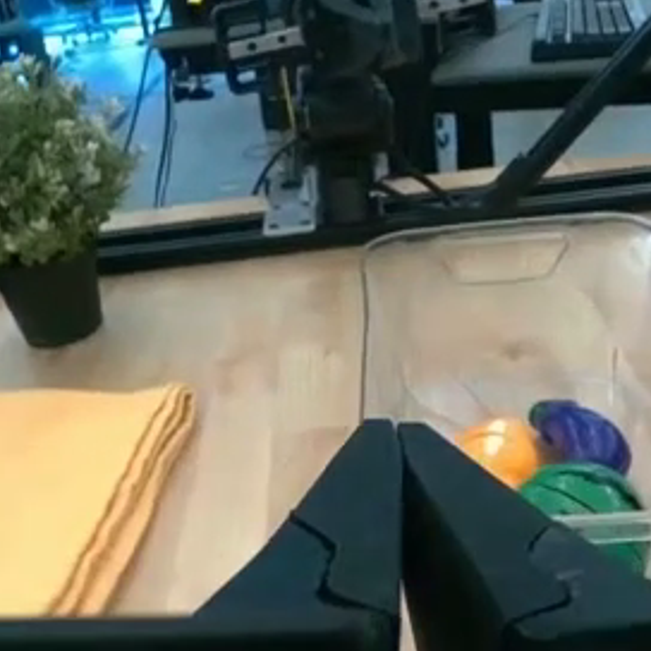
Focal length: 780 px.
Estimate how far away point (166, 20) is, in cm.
116.0
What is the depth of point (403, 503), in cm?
8.1
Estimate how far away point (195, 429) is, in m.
0.496
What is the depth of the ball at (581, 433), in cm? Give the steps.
True size ≈ 4.9 cm
Edge pixels: (532, 424), (628, 443)
Size in the image = sqrt((628 - 532)^2 + (443 - 424)^2) = 98 px
Depth = focal length * true size / size in the image = 780 * 4.9 / 98 = 39.0 cm
